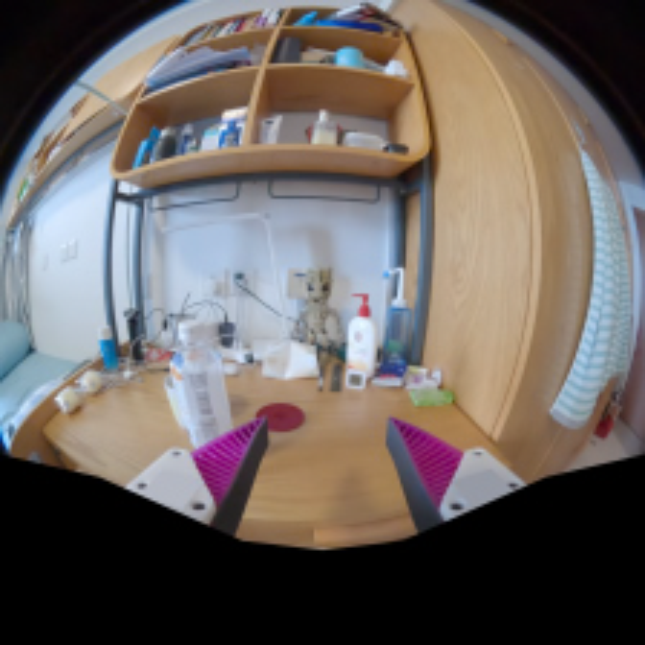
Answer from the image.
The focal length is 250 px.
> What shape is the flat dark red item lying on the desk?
It is round, like a thin disc.
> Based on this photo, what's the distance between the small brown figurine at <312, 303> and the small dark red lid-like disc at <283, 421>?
31.5 centimetres
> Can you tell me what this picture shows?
A two-fingered gripper with magenta ribbed pads reaches over a wooden desk holding bottles, cables and a small figure, with filled shelves above.
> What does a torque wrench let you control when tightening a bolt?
How much turning force is applied
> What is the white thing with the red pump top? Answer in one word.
Bottle
